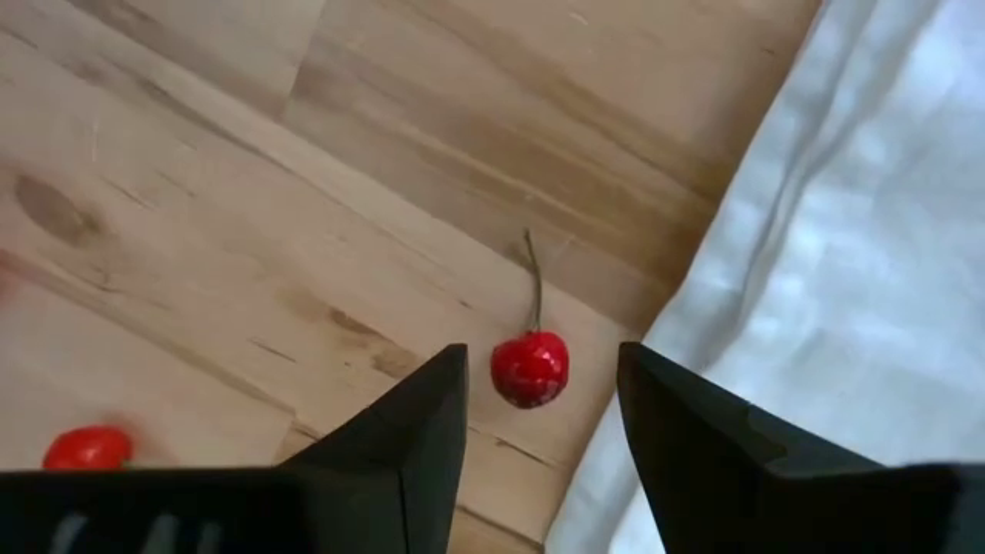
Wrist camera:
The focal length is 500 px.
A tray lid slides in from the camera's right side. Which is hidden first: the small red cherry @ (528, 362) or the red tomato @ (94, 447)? the small red cherry
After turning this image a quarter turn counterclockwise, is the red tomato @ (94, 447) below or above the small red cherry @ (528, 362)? below
